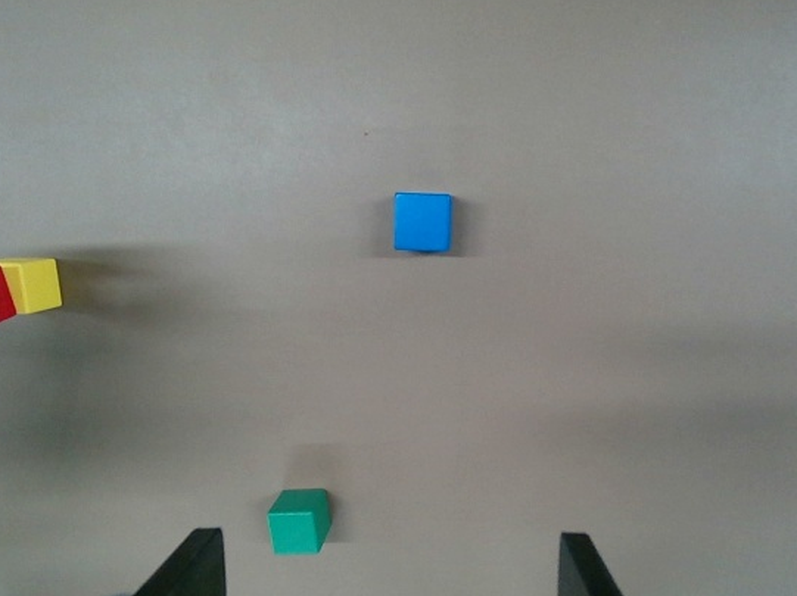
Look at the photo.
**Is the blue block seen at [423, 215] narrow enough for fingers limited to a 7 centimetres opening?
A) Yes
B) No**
A

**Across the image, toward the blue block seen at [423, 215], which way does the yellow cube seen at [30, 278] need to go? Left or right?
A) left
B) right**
B

